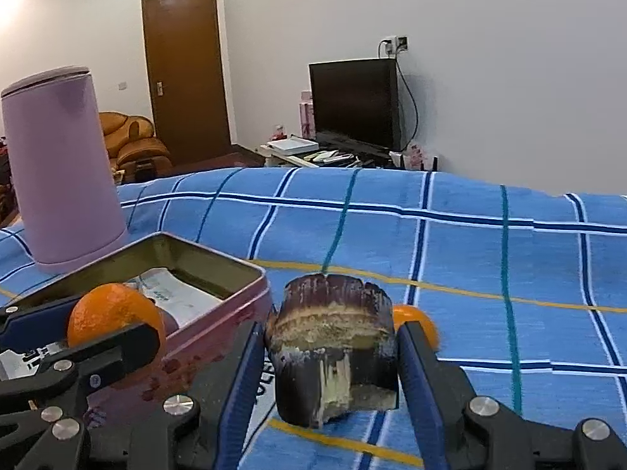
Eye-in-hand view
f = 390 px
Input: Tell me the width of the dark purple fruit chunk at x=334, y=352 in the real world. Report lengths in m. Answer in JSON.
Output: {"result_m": 0.04}
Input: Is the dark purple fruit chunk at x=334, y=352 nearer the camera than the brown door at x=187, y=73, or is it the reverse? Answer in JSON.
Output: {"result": "dark purple fruit chunk"}
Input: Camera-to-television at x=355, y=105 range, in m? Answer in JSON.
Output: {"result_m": 1.93}
